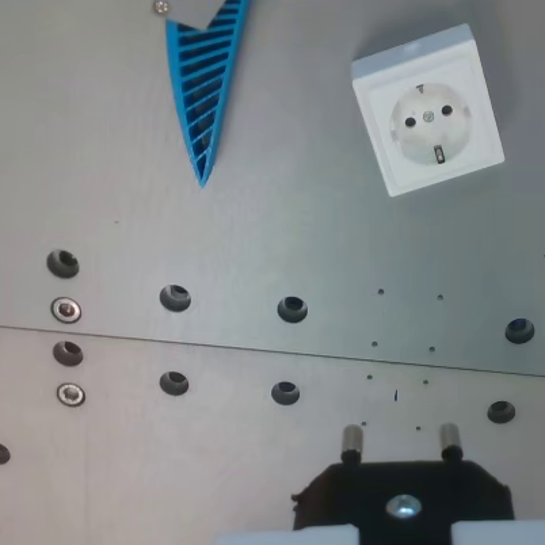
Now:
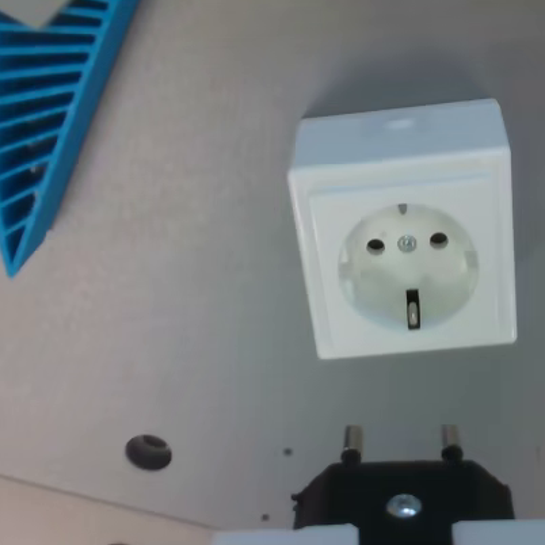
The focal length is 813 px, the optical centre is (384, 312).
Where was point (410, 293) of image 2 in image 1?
[436, 147]
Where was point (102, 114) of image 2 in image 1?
[236, 83]
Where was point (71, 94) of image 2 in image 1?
[224, 66]
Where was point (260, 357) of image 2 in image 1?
[353, 225]
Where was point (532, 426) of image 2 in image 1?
[537, 239]
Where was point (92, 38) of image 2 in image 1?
[232, 31]
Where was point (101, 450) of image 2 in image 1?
[262, 313]
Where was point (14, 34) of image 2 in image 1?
[189, 37]
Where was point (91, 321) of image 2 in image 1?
[245, 222]
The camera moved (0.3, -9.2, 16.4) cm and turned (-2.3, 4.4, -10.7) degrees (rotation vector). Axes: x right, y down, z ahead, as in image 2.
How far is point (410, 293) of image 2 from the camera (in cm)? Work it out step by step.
In image 1: (436, 147)
Lens distortion: small
With the camera's turn undone = (436, 147) rotated by (2.3, -4.4, 10.7) degrees = (407, 120)
Shift in y = 120 - 293 = -173 px
Pixels from centre = 120 - 312 = -192 px
Depth = (focal length * move down - pixels from centre * move ahead) / shift = (813 * (-9.2) - (-192) * 16.4) / (-173) = (-7479.6 - (-3148.8)) / (-173) = -4330.8 / (-173) = 25.0 cm
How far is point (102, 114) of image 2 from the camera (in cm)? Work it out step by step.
In image 1: (236, 83)
Lens distortion: small
With the camera's turn undone = (236, 83) rotated by (2.3, -4.4, 10.7) degrees = (218, 14)
Shift in x = 218 - 102 = 116 px
Pixels from centre = 218 - 384 = -166 px
Depth = (focal length * move right - pixels from centre * move ahead) / shift = (813 * 0.3 - (-166) * 16.4) / 116 = (243.9 - (-2722.4)) / 116 = 2966.3 / 116 = 25.6 cm
